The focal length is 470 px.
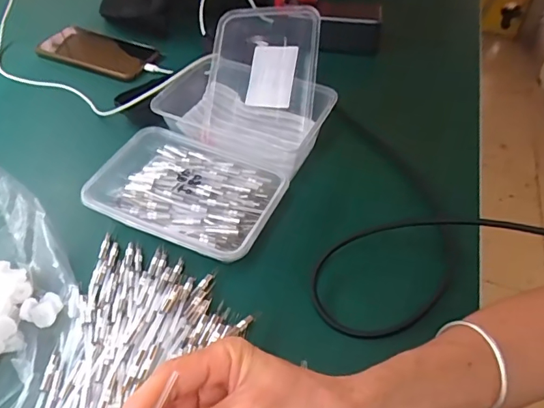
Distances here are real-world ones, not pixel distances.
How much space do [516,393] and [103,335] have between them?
0.981 feet

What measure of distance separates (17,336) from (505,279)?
1258 millimetres

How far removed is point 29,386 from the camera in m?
0.340

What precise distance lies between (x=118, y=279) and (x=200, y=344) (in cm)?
9.8

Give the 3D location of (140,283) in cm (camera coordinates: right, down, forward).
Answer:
(-11.1, 6.7, 39.9)

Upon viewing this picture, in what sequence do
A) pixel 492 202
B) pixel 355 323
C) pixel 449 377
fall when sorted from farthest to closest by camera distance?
1. pixel 492 202
2. pixel 355 323
3. pixel 449 377

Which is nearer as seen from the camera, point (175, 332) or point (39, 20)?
point (175, 332)

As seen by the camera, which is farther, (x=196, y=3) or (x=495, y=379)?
(x=196, y=3)

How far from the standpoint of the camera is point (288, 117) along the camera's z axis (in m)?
0.534

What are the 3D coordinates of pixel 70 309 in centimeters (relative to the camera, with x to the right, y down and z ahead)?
(-16.5, 8.6, 38.5)

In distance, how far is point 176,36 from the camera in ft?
2.292

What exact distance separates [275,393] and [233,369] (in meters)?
0.027

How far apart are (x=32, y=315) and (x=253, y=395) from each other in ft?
0.745

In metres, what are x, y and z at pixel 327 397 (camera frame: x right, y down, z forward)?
(0.029, 0.102, 0.247)

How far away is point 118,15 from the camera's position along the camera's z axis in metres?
0.700

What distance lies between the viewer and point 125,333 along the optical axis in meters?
0.359

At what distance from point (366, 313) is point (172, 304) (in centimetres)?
15.8

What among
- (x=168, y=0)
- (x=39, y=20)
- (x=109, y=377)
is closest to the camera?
(x=109, y=377)

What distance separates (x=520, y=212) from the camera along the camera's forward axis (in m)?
1.568

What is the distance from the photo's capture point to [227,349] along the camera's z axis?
0.262 m

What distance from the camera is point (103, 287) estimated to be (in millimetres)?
396

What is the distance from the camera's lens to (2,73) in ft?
2.108

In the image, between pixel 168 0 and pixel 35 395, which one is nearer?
pixel 35 395
